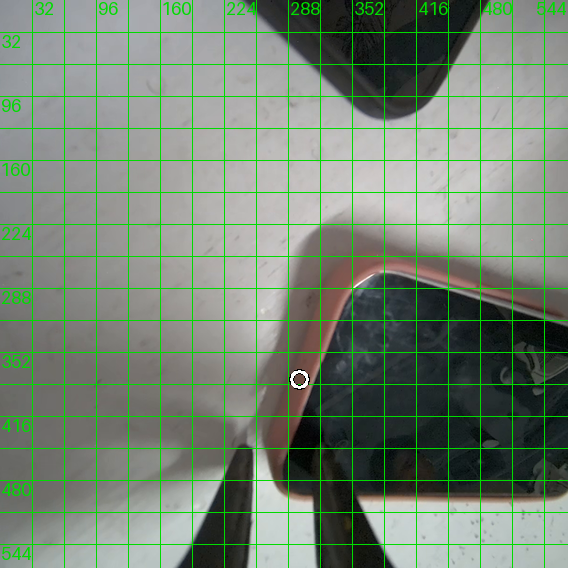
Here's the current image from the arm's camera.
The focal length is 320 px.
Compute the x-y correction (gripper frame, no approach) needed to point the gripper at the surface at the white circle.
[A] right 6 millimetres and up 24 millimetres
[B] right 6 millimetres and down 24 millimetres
A
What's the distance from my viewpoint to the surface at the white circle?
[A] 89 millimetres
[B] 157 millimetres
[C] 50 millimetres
A
